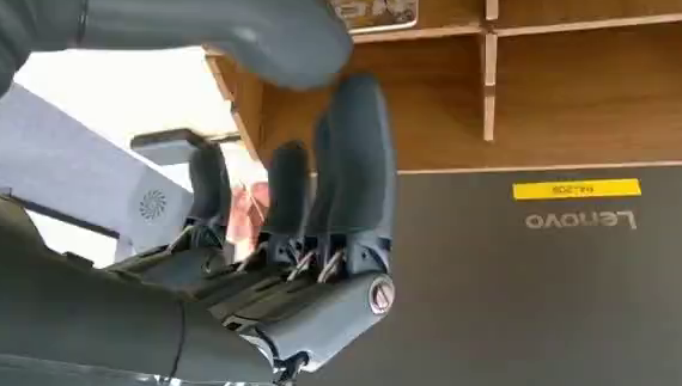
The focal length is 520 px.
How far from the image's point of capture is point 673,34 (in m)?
0.21

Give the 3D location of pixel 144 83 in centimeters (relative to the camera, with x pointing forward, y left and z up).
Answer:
(43.2, 16.4, 9.2)

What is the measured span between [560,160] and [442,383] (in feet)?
0.45

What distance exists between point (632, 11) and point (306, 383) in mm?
236

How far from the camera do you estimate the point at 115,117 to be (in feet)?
1.63

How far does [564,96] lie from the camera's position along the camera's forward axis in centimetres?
21.3

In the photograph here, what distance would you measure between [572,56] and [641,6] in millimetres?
58

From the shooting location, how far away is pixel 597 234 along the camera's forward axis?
0.30 meters

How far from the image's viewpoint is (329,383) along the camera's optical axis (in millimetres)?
287

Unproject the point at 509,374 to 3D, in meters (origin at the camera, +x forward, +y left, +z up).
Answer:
(0.266, -0.087, -0.094)

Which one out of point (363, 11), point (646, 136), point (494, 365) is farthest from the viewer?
point (494, 365)

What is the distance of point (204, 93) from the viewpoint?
44.8cm

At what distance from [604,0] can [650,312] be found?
17.7 centimetres

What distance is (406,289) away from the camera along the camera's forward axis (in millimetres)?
310

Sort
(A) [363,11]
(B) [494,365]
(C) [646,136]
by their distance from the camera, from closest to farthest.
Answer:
(A) [363,11], (C) [646,136], (B) [494,365]

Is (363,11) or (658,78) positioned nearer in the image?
(363,11)

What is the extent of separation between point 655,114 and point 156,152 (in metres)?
0.46

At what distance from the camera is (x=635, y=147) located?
198 mm

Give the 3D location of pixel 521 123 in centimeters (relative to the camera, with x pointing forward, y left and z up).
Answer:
(21.2, -7.4, 2.9)

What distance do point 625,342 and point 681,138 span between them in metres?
0.12

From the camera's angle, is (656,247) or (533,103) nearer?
(533,103)

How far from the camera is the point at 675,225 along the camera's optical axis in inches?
11.48

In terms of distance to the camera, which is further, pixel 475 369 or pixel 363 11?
pixel 475 369
